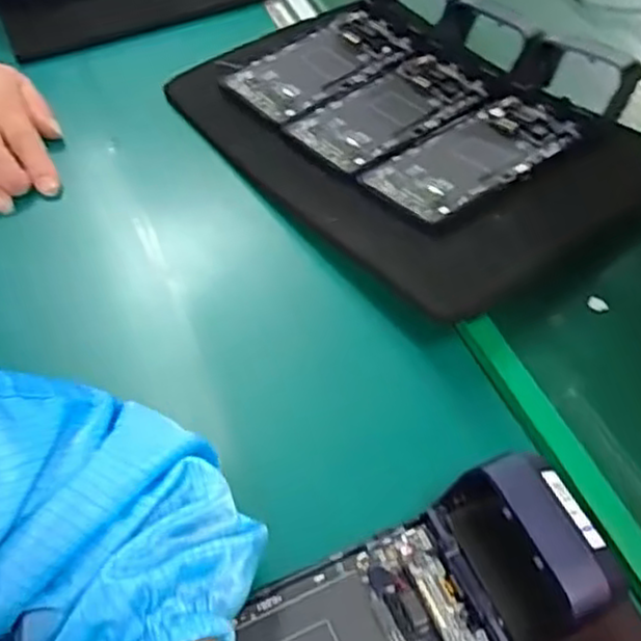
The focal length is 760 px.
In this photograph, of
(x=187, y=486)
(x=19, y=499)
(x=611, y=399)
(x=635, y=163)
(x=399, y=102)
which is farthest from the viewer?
(x=399, y=102)

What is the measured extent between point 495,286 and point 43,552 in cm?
28.5

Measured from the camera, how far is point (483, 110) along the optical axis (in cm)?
56.2

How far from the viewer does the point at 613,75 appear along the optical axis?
0.528m

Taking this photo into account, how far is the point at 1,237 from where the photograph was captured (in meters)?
0.556

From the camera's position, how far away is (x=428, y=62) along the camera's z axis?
1.979 ft

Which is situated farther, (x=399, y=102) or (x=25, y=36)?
(x=25, y=36)

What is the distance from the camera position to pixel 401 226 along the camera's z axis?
0.482 meters

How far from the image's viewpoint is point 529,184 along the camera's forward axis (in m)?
0.503

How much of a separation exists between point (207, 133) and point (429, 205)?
0.186 metres

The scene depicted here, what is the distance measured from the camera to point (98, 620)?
11.26 inches

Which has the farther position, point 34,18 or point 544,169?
point 34,18

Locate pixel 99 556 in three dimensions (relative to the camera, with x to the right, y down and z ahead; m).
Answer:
(-0.087, 0.092, 0.304)

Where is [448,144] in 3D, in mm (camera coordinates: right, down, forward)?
(92, -127, 536)

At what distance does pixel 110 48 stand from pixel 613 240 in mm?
451

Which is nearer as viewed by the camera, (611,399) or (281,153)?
(611,399)

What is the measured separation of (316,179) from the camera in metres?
0.526

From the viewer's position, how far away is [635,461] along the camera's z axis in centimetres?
43.1

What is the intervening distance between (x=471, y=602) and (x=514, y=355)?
15.0 cm

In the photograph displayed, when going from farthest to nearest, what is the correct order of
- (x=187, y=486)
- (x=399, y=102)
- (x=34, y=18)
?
(x=34, y=18), (x=399, y=102), (x=187, y=486)

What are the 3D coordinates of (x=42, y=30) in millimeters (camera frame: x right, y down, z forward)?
(-254, -266, 677)

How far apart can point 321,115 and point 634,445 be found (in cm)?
31.6

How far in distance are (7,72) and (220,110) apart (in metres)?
0.168
